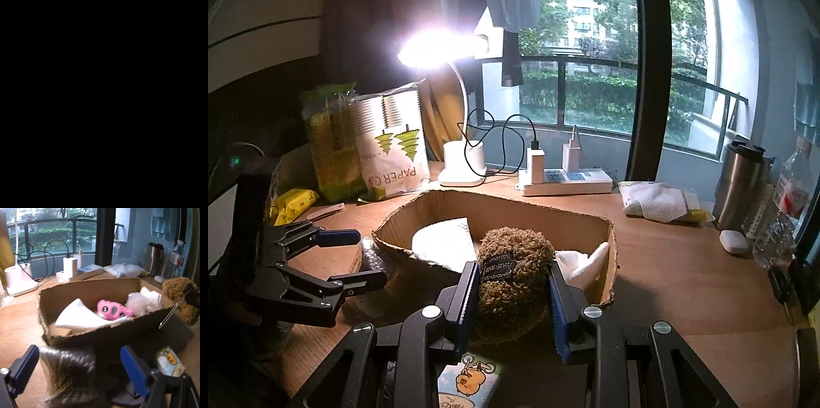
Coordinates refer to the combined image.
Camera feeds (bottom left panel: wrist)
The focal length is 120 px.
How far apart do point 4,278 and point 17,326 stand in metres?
0.269

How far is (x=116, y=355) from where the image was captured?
19.1 cm

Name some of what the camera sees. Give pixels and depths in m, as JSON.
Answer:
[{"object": "dark cloth", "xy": [127, 393], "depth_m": 0.134}, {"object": "pink plush", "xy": [113, 311], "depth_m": 0.239}, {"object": "white cloth", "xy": [78, 316], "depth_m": 0.193}, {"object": "cartoon tissue pack", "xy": [170, 361], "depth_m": 0.160}, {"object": "torn cardboard box", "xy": [95, 334], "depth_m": 0.143}]

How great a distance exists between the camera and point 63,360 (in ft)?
0.365

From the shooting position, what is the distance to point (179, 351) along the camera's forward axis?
208 mm

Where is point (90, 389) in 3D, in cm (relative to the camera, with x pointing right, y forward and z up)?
(-0.8, 11.7, -9.4)

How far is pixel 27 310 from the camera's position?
0.830 ft

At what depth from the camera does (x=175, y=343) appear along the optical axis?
226 mm

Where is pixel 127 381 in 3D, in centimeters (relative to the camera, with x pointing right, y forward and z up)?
(4.6, 15.2, -10.7)

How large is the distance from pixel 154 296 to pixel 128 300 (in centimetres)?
5.8

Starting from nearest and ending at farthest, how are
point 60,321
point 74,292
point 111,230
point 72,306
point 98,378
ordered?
point 98,378 < point 60,321 < point 72,306 < point 74,292 < point 111,230

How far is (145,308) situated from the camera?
9.03 inches

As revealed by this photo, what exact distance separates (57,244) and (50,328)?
456 millimetres

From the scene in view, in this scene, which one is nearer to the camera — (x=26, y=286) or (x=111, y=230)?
(x=26, y=286)

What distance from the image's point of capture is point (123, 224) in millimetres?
1893

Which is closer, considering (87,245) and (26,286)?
(26,286)

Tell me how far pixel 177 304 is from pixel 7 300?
15.27 inches

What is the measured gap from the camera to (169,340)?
23.4 centimetres
